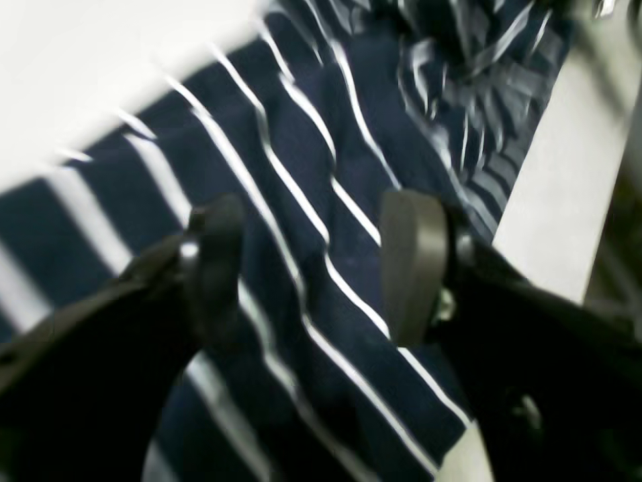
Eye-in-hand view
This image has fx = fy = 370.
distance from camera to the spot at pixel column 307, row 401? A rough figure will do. 19 centimeters
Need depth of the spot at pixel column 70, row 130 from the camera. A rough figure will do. 18 centimeters
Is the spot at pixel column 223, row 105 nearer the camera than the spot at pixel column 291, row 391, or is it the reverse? The spot at pixel column 291, row 391
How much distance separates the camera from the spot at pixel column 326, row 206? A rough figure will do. 23 centimeters
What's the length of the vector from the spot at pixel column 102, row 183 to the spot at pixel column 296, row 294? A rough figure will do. 11 centimeters
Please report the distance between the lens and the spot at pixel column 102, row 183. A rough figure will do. 18 centimeters
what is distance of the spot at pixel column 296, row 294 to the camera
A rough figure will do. 21 centimeters
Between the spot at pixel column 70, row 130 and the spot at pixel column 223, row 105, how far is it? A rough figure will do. 8 centimeters
